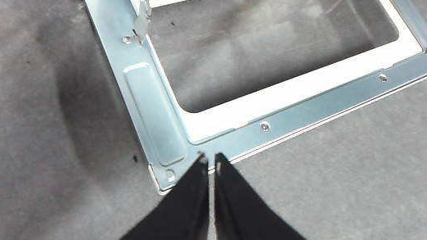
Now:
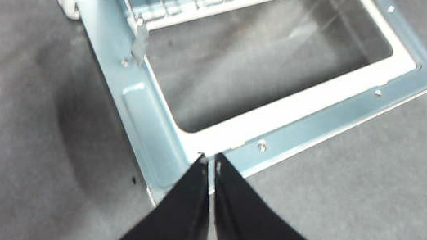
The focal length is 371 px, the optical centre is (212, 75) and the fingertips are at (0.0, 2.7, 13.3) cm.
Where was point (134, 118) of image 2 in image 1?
[137, 97]
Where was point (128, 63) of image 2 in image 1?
[130, 41]
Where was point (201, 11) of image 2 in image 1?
out of view
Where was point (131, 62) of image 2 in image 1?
[133, 40]
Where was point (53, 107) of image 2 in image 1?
[54, 85]
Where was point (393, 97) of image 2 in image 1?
[398, 81]
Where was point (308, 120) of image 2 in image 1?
[312, 101]
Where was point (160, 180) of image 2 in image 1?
[162, 159]
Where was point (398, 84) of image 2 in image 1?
[404, 68]
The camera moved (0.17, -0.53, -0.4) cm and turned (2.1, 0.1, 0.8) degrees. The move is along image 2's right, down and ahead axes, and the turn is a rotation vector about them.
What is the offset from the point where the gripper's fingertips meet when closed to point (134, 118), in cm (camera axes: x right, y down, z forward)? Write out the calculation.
Match in image 1: (137, 97)
Lens distortion: small
With the camera's turn undone = (137, 97) rotated by (-2.1, -0.1, -0.8) degrees = (137, 112)
Shift in y = 112 - 118 = -6 px, too small to triangulate
Depth ≈ 24.8 cm
Right of the camera = (x - centre x) × depth / focal length = (134 - 212) × 24.8 / 371 = -5.2 cm
Down from the camera = (y - centre y) × depth / focal length = (118 - 75) × 24.8 / 371 = 2.9 cm
From the fingertips = (right, down, depth) - fingertips = (-5.2, 2.9, 24.8) - (0.0, 2.7, 13.3) = (-5.2, 0.2, 11.5) cm
Would closing now pinch that exact spot? no
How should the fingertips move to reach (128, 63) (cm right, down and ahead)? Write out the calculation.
Match in image 1: (130, 41)
Lens distortion: small
With the camera's turn undone = (130, 41) rotated by (-2.1, -0.1, -0.8) degrees = (129, 56)
Shift in y = 56 - 63 = -7 px, too small to triangulate
Depth ≈ 26.6 cm
Right of the camera = (x - centre x) × depth / focal length = (128 - 212) × 26.6 / 371 = -6.0 cm
Down from the camera = (y - centre y) × depth / focal length = (63 - 75) × 26.6 / 371 = -0.9 cm
From the fingertips = (right, down, depth) - fingertips = (-6.0, -0.9, 26.6) - (0.0, 2.7, 13.3) = (-6.0, -3.6, 13.3) cm
Would closing now pinch that exact spot? no
